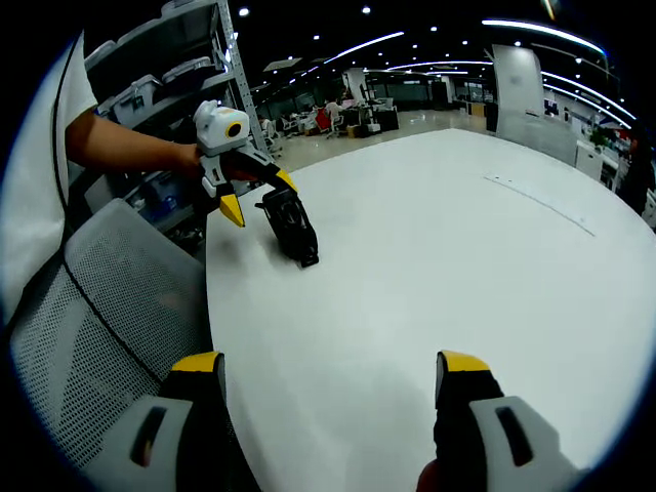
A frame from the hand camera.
Operator: Now determine: point (287, 79) or point (208, 279), which is farther from the camera?
Robot: Point (287, 79)
Operator: Now determine: point (180, 187) or point (402, 107), which is farther from the camera?
Robot: Point (402, 107)
Operator: Now determine: point (323, 378) or point (289, 122), which is farther from the camera?
Robot: Point (289, 122)
Operator: What's the z-distance of point (444, 222) from the camera? No need to be exact.
Robot: About 11 in
